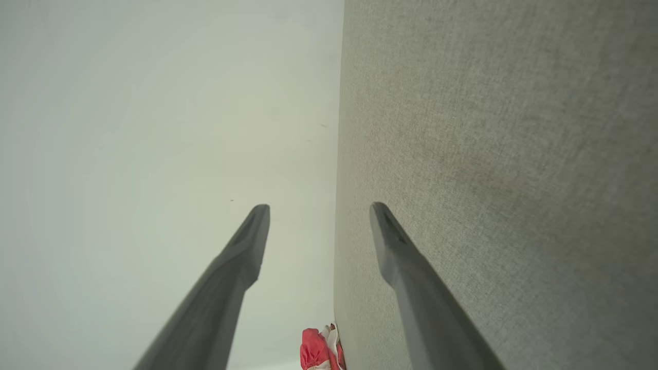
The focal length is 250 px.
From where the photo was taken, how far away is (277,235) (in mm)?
771

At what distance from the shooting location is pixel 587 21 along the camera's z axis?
7.5 cm

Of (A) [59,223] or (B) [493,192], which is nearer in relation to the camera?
(B) [493,192]

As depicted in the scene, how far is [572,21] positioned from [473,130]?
0.177 ft

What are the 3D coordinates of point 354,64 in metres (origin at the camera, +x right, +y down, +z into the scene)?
(0.027, -0.157, 0.276)

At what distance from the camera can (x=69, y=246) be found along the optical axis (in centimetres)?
68.0

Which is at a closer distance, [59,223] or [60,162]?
[60,162]

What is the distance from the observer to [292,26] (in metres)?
0.487

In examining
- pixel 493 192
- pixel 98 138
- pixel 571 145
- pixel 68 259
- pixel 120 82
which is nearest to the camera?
pixel 571 145

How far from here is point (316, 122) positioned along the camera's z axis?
0.598 m

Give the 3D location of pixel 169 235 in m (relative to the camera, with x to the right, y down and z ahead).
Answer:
(-0.449, 0.083, 0.697)

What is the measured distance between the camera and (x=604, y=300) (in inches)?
3.30

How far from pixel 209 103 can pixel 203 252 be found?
1.439ft

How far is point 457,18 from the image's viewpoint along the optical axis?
12.4 centimetres

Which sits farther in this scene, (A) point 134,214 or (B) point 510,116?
(A) point 134,214

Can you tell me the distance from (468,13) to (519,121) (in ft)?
0.200

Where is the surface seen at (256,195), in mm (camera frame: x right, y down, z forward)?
(-201, -29, 685)

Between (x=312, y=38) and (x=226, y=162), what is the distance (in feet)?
1.113

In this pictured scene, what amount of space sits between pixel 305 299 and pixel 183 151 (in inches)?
24.36

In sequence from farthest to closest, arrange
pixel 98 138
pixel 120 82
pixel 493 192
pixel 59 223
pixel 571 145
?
pixel 59 223, pixel 98 138, pixel 120 82, pixel 493 192, pixel 571 145

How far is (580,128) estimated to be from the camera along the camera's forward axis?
0.275 feet

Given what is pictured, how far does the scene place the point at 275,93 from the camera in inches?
21.65

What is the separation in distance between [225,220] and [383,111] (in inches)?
24.25
